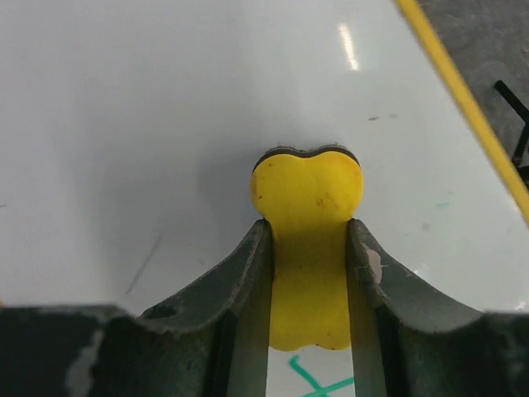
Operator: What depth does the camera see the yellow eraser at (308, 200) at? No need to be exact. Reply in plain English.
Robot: The yellow eraser at (308, 200) appears at a camera distance of 0.14 metres.
